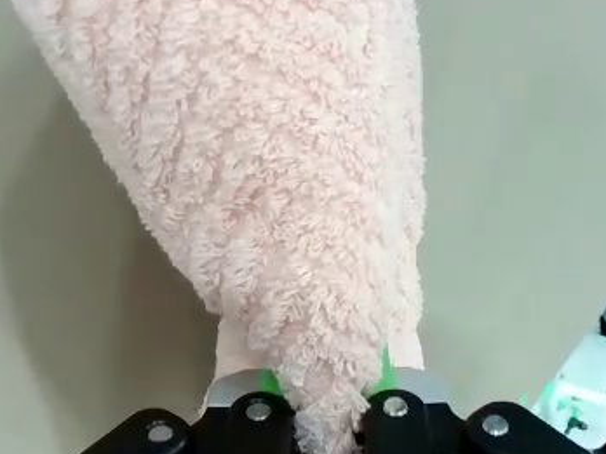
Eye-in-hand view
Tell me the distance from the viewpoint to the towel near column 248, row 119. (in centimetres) The camera is 11.9 centimetres from the towel near column 248, row 119.
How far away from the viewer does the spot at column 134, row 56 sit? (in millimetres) It's 113 millimetres away.
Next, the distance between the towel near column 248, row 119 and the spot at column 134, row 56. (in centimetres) I get 2.5 centimetres.
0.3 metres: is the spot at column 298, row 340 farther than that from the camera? no
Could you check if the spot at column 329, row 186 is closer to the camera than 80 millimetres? no
